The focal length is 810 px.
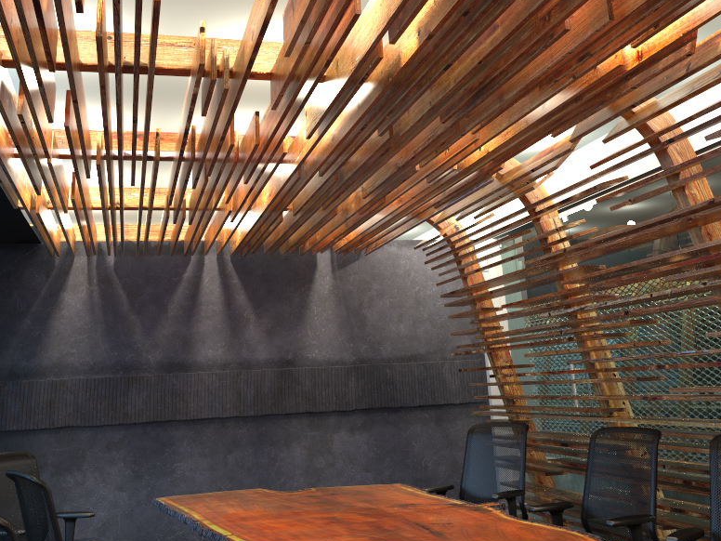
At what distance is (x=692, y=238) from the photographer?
470 cm

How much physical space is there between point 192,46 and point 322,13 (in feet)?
3.96

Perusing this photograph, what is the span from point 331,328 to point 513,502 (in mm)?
3620

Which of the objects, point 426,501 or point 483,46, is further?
point 426,501

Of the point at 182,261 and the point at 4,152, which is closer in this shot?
the point at 4,152

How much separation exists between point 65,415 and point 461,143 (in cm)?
518

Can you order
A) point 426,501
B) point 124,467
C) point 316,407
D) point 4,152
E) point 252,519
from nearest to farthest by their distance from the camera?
point 4,152 → point 252,519 → point 426,501 → point 124,467 → point 316,407

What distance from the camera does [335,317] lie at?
910 centimetres

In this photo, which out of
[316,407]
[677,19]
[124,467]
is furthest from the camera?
[316,407]

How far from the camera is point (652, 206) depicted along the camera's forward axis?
678cm

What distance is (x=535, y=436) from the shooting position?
694 cm

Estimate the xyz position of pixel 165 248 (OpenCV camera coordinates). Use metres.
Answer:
(-2.06, -0.23, 8.71)

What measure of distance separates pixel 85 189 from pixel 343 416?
13.4ft

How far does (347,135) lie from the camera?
181 inches

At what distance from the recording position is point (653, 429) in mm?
4927

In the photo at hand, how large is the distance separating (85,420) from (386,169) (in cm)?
438

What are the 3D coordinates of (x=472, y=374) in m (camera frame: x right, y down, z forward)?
(1.24, 1.12, 9.40)

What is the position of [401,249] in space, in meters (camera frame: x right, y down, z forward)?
(0.47, -0.24, 9.42)

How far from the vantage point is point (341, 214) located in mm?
7239

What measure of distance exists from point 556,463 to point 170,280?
4.23 m

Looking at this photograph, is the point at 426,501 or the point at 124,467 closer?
the point at 426,501

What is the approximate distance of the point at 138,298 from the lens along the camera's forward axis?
858 centimetres

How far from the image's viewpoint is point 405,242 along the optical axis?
371 inches
